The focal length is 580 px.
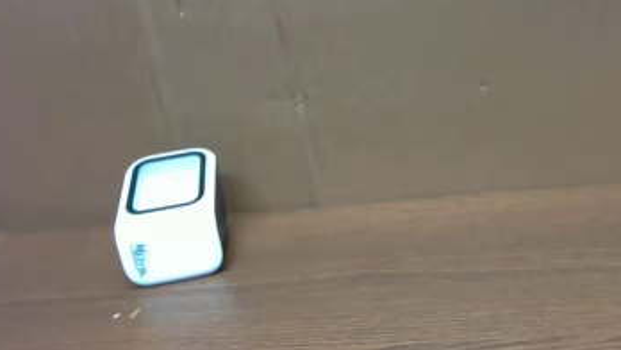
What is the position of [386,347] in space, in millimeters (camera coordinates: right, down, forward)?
(54, 121, 398)

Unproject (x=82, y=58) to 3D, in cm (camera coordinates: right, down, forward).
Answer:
(-23.5, -12.2, 66.5)

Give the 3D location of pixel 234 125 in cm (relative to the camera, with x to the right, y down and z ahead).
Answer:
(-7.8, -5.2, 65.2)

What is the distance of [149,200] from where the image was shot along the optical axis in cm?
56.4

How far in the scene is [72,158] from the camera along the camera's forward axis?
72.0cm

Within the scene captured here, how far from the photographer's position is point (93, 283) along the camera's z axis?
58.8 cm

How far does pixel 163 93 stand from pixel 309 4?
0.623ft

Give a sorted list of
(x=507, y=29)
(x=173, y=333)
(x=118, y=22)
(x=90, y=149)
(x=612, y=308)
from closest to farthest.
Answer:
(x=612, y=308) → (x=173, y=333) → (x=507, y=29) → (x=118, y=22) → (x=90, y=149)

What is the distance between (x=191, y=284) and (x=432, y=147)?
27.6 centimetres

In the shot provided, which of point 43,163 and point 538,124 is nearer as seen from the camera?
point 538,124

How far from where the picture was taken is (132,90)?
666 mm

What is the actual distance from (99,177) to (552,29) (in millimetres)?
528

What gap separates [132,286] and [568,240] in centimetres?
40.1

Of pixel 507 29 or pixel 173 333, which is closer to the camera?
pixel 173 333

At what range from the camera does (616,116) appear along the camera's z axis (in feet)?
1.789

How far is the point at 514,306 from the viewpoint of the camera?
1.345 feet

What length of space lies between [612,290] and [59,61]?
23.48 inches

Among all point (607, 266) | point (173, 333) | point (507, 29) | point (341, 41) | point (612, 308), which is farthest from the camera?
point (341, 41)

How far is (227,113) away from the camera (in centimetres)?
64.8

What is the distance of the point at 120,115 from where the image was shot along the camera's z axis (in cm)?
68.1

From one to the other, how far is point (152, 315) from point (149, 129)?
0.245 m

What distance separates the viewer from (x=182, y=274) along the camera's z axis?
54.9cm

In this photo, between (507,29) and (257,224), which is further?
(257,224)
